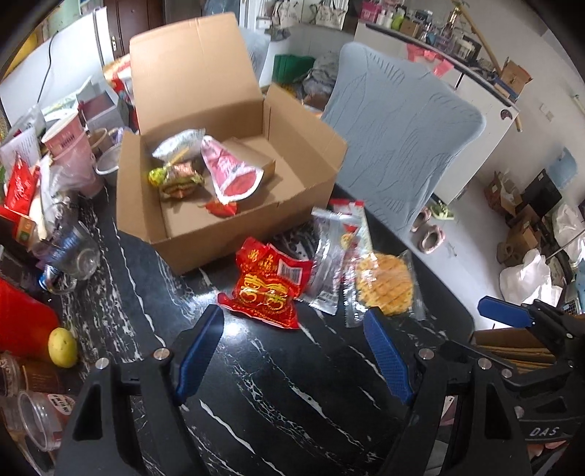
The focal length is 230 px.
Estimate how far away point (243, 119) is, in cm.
36.7
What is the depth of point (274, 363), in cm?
23.4
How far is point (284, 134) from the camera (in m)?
0.343
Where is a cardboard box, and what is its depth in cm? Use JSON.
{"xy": [193, 78], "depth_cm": 28.5}
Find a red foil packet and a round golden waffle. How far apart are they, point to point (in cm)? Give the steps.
Red foil packet: at (273, 278), depth ≈ 25.8 cm
Round golden waffle: at (382, 276), depth ≈ 26.7 cm
Difference across the image ≈ 13.7 cm
Depth difference = 26.7 − 25.8 = 0.9 cm
Total distance = √(difference across the image² + depth difference²) = √(13.7² + 0.9²) = 13.7 cm
